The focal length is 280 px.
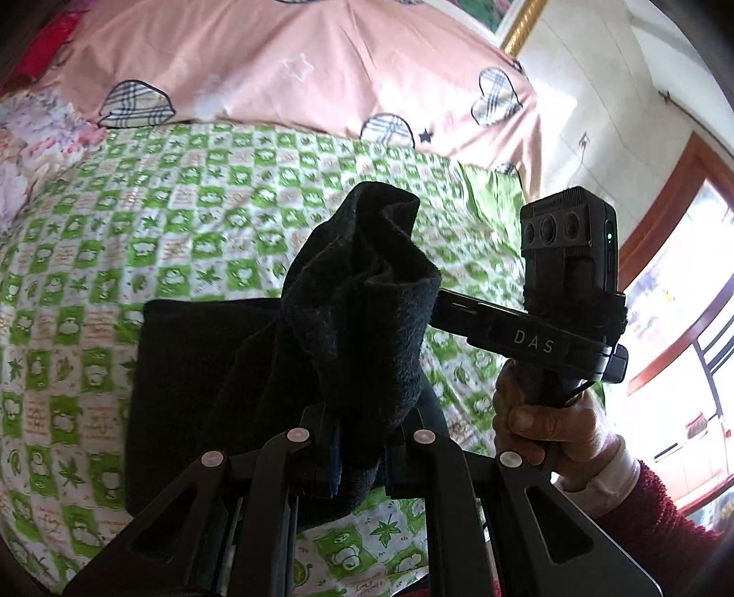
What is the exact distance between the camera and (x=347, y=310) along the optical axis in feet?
0.313

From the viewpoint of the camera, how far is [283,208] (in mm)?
376

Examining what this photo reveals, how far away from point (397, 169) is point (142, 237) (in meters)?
0.497

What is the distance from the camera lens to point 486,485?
6.3 cm

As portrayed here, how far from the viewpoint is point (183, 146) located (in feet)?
1.127

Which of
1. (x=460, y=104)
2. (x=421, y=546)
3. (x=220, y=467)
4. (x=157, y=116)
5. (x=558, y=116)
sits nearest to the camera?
(x=220, y=467)

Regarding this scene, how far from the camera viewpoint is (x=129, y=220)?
0.249 m

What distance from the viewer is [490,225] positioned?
60.8cm

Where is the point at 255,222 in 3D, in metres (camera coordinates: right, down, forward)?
(-0.136, -0.111, 0.337)

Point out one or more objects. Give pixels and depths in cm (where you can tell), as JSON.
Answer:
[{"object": "dark pants", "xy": [367, 294]}, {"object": "bed", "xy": [137, 220], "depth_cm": 25.4}]

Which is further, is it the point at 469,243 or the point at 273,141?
the point at 469,243

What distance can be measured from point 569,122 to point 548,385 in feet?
4.878

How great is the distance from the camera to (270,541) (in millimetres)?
41

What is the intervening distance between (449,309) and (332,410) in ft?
0.215

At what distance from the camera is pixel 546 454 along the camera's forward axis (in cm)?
13.3

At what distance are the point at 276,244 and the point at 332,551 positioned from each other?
0.324 metres

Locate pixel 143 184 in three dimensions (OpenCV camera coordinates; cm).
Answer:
(-30.6, -17.5, 28.2)

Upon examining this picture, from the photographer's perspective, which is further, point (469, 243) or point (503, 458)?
point (469, 243)
